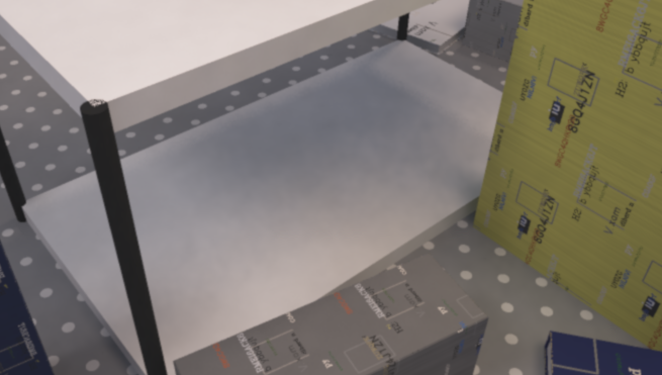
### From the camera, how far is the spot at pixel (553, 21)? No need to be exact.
0.46 meters.

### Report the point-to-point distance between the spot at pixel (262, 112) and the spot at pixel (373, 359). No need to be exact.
0.35 meters.

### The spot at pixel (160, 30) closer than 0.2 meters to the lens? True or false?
False.

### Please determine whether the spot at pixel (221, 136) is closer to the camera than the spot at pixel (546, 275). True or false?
False.

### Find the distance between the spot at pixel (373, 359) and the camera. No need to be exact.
0.42 meters.

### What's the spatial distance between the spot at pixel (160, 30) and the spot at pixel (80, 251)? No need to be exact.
0.26 meters.

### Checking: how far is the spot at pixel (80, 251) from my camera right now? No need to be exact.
0.55 meters.

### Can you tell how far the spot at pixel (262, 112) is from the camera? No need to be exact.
0.71 meters.

